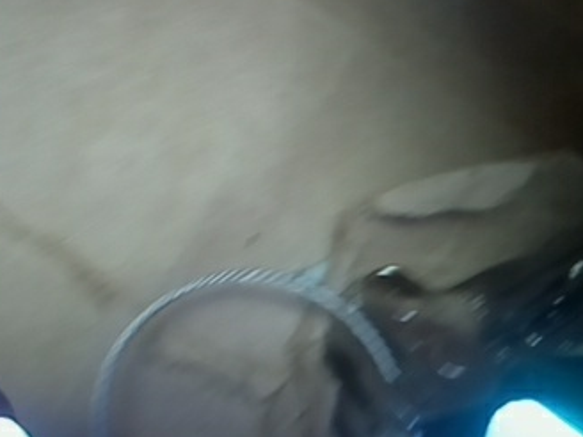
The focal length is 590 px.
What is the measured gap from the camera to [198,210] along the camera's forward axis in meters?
0.10

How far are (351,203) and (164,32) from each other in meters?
0.05

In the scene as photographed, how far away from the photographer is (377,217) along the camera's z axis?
10.7 cm

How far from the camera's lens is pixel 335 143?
110mm

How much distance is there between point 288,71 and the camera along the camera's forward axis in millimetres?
109

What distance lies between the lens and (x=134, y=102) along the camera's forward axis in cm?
10.3

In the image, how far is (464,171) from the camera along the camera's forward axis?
0.11 meters

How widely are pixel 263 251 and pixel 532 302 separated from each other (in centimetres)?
4.9

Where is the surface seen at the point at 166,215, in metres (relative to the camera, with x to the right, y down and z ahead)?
(-0.022, 0.000, 0.103)

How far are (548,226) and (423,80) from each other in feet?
0.12

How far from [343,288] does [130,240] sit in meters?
0.04

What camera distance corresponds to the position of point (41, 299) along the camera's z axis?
97 millimetres

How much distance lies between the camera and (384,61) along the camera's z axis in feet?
0.37

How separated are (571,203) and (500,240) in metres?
0.02

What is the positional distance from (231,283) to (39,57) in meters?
0.05

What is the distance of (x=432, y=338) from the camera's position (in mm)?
101

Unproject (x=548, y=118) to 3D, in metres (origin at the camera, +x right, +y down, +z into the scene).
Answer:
(0.049, -0.019, 0.116)

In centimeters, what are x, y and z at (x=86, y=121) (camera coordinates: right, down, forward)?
(-3.6, -1.7, 10.0)
